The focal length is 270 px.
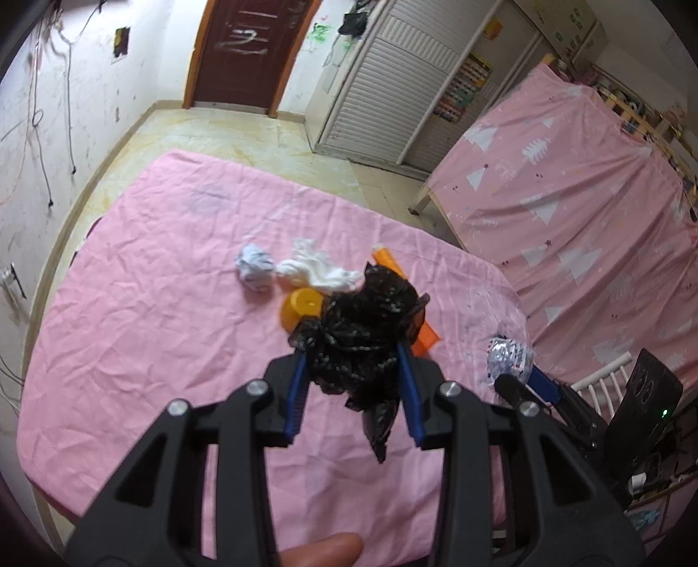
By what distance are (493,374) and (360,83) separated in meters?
1.939

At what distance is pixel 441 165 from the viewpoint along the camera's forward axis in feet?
5.414

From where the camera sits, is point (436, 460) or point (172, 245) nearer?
point (436, 460)

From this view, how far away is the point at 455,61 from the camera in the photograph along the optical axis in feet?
4.700

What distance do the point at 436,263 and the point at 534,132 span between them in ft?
4.718

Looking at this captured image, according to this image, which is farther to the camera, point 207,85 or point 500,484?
point 207,85

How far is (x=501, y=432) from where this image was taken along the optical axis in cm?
6.4

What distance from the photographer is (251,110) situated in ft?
6.513

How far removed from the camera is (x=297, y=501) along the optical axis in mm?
131

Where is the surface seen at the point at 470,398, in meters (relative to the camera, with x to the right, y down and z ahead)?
(0.037, 0.039, 0.074)

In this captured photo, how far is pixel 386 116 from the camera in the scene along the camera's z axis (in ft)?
5.882

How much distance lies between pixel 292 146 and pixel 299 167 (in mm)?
307

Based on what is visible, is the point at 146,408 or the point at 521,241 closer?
the point at 146,408

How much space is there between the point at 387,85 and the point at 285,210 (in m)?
1.837

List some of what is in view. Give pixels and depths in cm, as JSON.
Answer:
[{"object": "yellow cap", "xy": [303, 308], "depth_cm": 20.6}, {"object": "pink tablecloth", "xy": [153, 305], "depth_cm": 16.9}, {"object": "crumpled black plastic bag", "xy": [362, 332], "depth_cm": 11.6}]

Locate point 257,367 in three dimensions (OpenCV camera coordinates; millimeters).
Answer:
(-71, 68, 183)

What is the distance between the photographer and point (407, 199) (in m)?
2.072

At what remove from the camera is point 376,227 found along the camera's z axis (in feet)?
1.113
